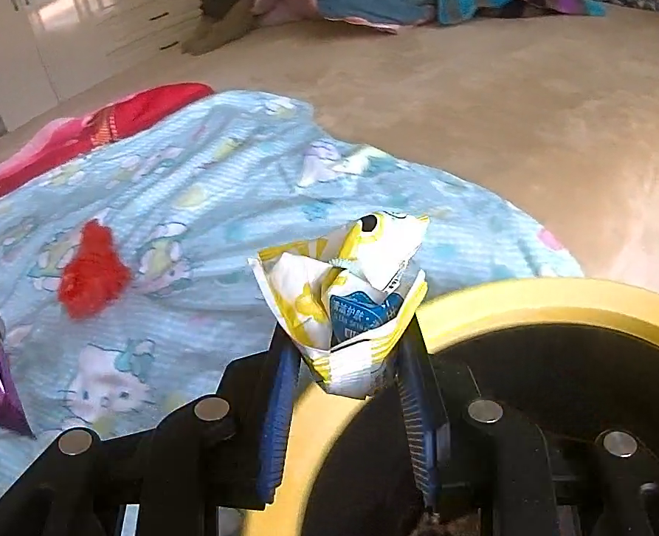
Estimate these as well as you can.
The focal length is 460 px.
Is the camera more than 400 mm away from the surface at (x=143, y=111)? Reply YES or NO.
YES.
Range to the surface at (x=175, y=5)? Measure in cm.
About 237.2 cm.
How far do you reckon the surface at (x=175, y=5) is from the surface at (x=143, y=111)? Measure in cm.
About 219.7 cm.
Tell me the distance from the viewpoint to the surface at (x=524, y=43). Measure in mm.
About 697 mm.
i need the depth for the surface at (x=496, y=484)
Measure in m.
About 0.062 m.
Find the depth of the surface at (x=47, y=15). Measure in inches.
About 78.4 in.
